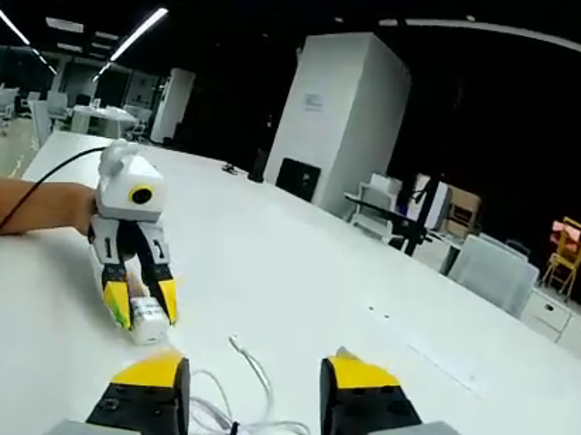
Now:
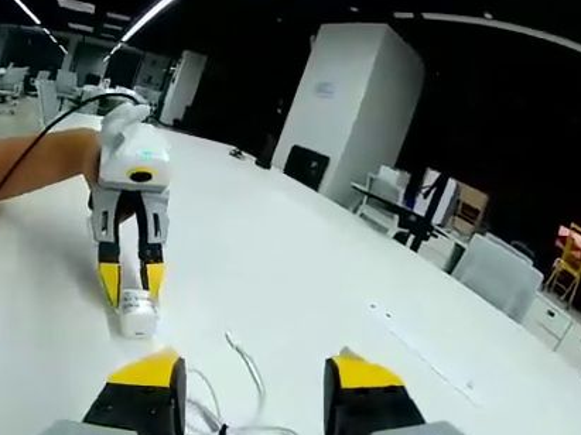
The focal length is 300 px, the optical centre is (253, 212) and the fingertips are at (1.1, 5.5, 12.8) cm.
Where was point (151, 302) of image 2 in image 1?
[163, 311]
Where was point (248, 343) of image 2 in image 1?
[252, 347]
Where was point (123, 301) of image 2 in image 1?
[134, 310]
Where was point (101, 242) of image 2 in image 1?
[105, 264]
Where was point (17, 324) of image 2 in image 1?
[25, 342]
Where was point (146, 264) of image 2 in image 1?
[158, 282]
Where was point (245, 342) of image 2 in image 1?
[249, 346]
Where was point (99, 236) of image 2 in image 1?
[103, 259]
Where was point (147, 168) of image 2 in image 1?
[147, 186]
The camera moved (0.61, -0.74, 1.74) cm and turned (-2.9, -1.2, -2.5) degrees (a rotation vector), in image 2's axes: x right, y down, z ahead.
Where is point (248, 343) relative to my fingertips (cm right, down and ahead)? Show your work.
Match in image 1: (252, 347)
Lens distortion: small
Corrected for the turn = (252, 347) rotated by (2.9, 1.2, 2.5) degrees = (253, 329)
Shift in y = 329 - 343 = -14 px
Pixels from centre = 329 - 212 = 117 px
Depth = (focal length * move down - pixels from centre * move ahead) / shift = (300 * (-0.74) - 117 * 1.74) / (-14) = (-222 - 203.58) / (-14) = -425.58 / (-14) = 30.4 cm
Right of the camera: about -0.5 cm
Down from the camera: about 14.3 cm
From the fingertips = (right, down, depth) - fingertips = (-0.5, 14.3, 30.4) - (1.1, 5.5, 12.8) = (-1.6, 8.8, 17.6) cm
Would closing now pinch that exact spot? no
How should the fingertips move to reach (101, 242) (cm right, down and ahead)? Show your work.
Match in image 1: (105, 264)
Lens distortion: too large to triangulate
Depth: about 28.2 cm
Right of the camera: about -15.8 cm
Down from the camera: about 3.1 cm
From the fingertips = (right, down, depth) - fingertips = (-15.8, 3.1, 28.2) - (1.1, 5.5, 12.8) = (-16.9, -2.4, 15.4) cm
Would closing now pinch that exact spot? no
